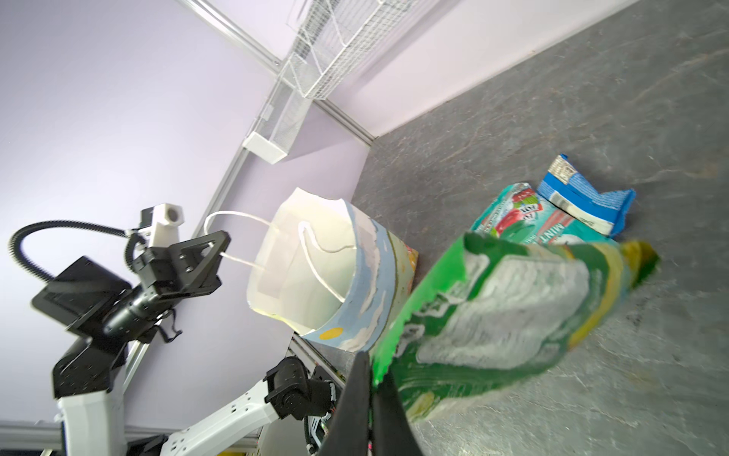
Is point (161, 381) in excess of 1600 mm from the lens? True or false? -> false
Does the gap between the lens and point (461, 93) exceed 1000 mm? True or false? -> false
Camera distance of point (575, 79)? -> 430 mm
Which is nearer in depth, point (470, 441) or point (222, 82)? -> point (470, 441)
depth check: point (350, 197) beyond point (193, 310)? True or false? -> true
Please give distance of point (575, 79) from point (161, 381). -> 1088 mm
